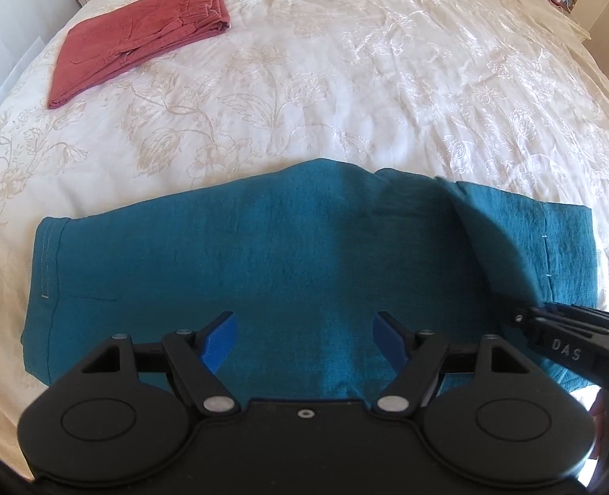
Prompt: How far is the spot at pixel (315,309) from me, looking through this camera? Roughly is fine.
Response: 0.24 meters

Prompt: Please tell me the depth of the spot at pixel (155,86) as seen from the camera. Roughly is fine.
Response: 0.31 meters

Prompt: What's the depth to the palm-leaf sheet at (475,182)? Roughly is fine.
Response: Not in view

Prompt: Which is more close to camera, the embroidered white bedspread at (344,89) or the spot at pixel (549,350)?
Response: The spot at pixel (549,350)

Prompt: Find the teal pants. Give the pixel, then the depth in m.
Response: (265,260), 0.24 meters

